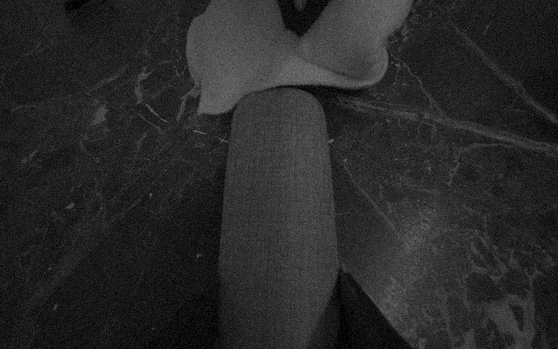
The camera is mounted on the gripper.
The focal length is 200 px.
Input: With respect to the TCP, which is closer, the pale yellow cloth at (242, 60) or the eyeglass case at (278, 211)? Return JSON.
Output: {"result": "eyeglass case"}
